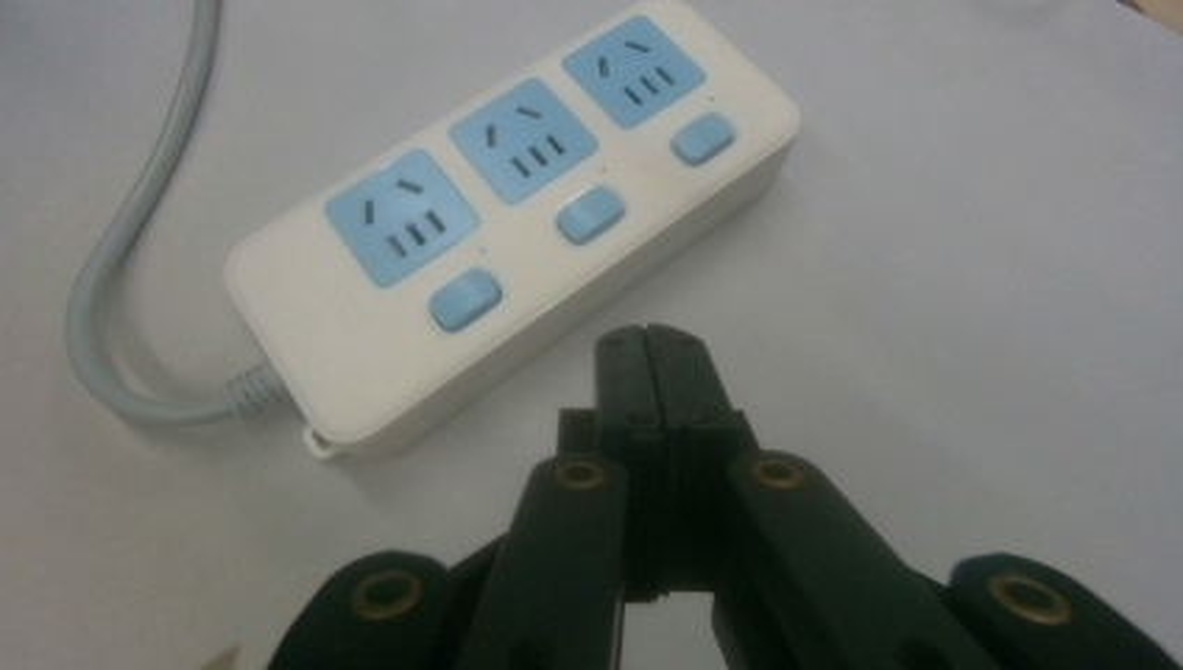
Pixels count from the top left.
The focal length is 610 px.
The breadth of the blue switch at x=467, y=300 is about 0.012 metres.
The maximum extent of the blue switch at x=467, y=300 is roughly 0.019 metres.
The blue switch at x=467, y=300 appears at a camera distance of 0.160 metres.
